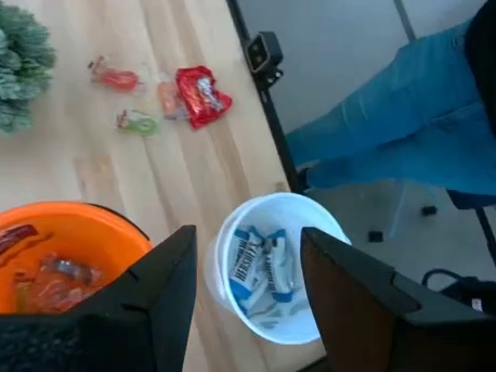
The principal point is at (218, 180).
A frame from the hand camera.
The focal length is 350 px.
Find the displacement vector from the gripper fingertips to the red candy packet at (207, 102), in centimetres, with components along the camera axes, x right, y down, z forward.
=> (-2.5, -12.3, 36.0)
